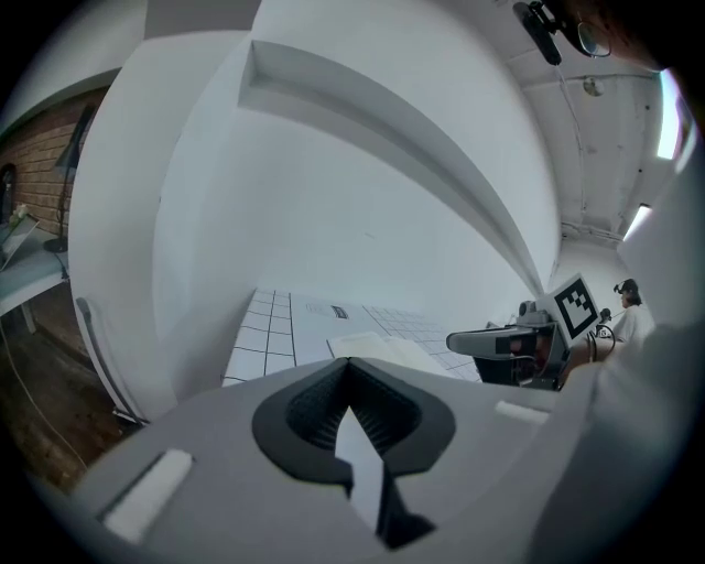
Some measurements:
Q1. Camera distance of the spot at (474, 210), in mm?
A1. 812 millimetres

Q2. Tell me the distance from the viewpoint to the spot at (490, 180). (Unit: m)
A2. 0.586 metres

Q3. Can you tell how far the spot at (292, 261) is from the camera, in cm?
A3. 54.5 centimetres

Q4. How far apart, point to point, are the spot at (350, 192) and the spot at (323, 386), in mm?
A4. 594 millimetres

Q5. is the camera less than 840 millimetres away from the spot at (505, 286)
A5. nope

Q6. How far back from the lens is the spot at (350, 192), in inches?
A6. 21.4 inches

